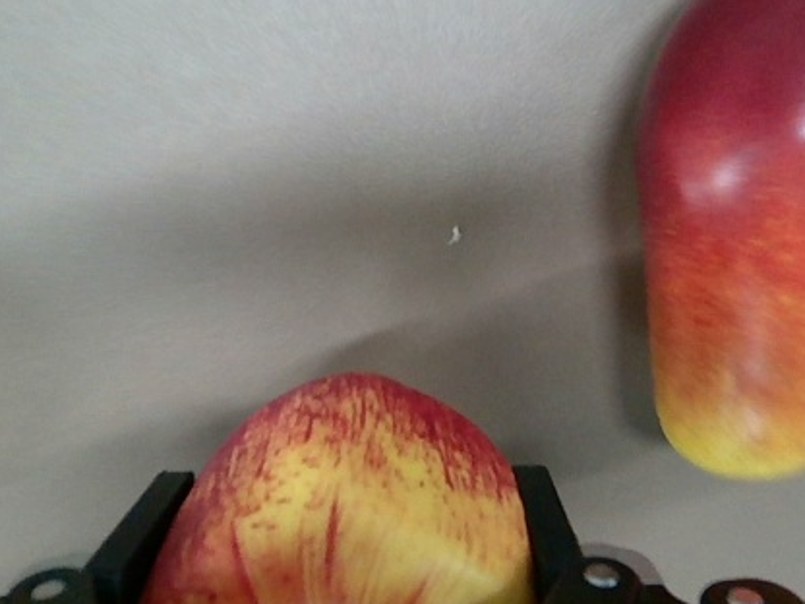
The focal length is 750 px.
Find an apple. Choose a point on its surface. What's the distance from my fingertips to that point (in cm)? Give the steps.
Where the fingertips would meet: at (353, 501), depth ≈ 16.4 cm
Apple: at (349, 537), depth ≈ 11.1 cm
Ahead = object depth - fingertip depth = 11.1 - 16.4 = -5.3 cm
Right of the fingertips ≈ 0.3 cm
Down from the fingertips ≈ -1.5 cm
Distance = √(ahead² + right² + down²) = √((-5.3)² + 0.3² + (-1.5)²) = 5.5 cm
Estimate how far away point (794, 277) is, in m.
0.144
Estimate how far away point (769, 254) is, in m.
0.145
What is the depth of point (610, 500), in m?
0.208
